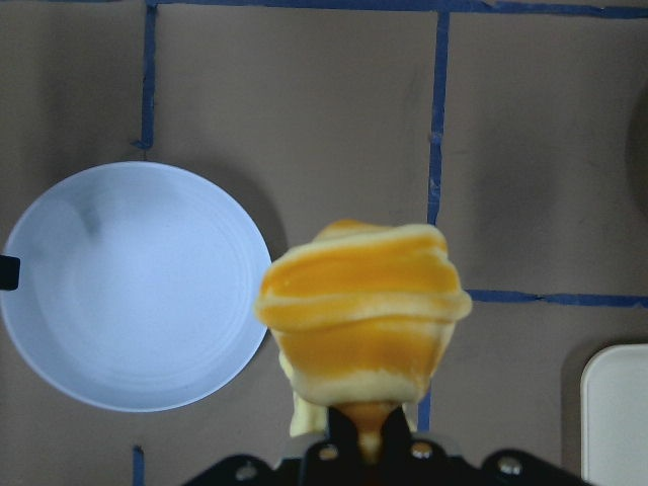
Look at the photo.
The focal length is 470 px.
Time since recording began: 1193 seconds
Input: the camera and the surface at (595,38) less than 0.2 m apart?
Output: no
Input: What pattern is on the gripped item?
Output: wavy orange and cream bands
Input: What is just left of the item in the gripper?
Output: a round, pale dish
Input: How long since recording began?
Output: 1193 seconds
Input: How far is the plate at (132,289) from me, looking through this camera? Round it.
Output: 0.40 m
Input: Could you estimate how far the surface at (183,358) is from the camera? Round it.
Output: 0.40 m
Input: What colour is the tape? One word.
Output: blue
